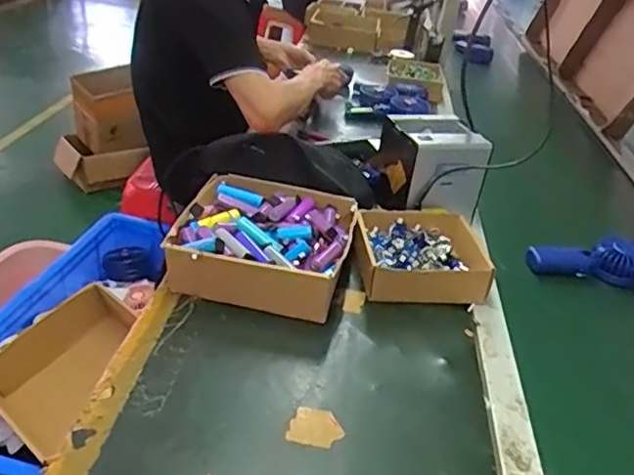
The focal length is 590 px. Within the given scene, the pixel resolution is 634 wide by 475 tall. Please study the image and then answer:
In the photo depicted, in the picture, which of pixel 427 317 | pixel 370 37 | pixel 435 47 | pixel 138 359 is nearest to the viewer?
pixel 138 359

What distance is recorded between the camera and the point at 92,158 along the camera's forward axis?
6.478 feet

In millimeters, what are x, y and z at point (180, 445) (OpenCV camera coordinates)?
(-124, 189, 536)

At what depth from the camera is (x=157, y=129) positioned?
131.2 centimetres

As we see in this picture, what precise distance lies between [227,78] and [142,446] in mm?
684

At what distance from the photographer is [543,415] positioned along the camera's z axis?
624mm

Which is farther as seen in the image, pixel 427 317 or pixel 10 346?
pixel 10 346

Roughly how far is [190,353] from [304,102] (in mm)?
582

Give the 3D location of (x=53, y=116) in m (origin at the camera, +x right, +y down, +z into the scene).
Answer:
(-1.041, -0.477, 2.329)

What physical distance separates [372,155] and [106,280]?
546 mm

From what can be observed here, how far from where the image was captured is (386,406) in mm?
604

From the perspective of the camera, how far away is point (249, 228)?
75.2cm

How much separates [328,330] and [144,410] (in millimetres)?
227

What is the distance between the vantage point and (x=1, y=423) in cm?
79.7

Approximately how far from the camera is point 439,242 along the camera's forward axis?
829 millimetres

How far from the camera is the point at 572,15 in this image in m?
1.769

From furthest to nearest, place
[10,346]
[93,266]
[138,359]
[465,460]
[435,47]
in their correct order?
[435,47] > [93,266] > [10,346] > [138,359] > [465,460]

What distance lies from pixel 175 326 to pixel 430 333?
0.970 ft

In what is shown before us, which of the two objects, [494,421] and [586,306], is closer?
[494,421]

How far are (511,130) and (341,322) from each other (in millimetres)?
1125

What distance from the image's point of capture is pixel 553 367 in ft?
2.253

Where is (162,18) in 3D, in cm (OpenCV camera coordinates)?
(-28.6, -40.8, 109.5)

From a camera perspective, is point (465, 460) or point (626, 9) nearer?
point (465, 460)
